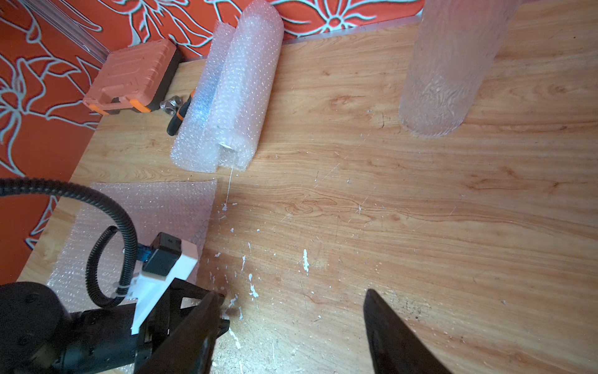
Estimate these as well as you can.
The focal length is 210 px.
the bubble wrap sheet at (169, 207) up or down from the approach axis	Down.
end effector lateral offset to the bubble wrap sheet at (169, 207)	25.6 cm left.
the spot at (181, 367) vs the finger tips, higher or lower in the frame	Lower.
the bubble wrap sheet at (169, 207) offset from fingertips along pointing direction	29.9 cm.
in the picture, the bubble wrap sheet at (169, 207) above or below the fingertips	Above.
